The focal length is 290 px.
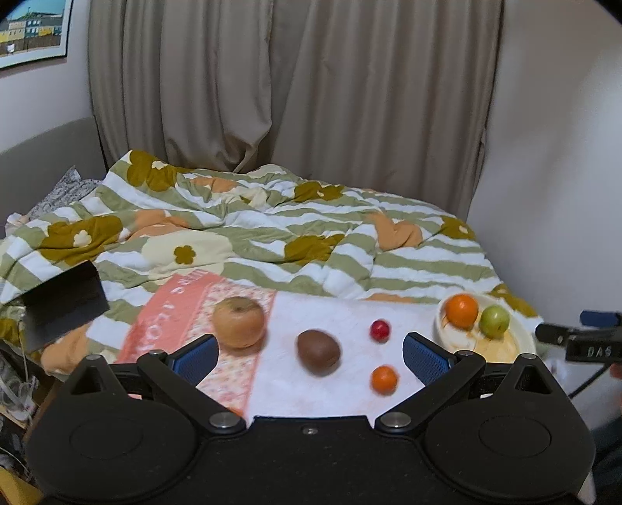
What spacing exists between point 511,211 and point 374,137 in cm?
75.1

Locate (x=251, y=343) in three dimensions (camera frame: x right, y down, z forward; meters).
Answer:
(-0.078, 0.094, 0.365)

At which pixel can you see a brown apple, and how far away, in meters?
[238, 321], 0.346 meters

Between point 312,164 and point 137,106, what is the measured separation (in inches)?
40.72

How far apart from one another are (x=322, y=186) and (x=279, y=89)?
530mm

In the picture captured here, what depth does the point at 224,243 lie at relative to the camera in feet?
2.770

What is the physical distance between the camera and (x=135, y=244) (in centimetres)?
78.5

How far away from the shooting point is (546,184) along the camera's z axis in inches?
30.87

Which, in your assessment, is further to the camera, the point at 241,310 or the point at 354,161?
the point at 354,161

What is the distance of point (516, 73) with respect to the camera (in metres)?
0.826

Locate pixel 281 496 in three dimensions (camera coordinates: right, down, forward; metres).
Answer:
(-0.005, 0.040, 0.040)

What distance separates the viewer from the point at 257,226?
3.180ft

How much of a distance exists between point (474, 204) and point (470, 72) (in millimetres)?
716

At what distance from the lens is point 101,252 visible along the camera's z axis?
2.589 ft

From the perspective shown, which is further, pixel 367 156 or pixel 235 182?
pixel 367 156

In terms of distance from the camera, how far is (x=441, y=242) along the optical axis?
104.3 cm

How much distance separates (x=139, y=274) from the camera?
28.88 inches

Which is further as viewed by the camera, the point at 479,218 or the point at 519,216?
the point at 479,218

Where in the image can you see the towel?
[331, 323]
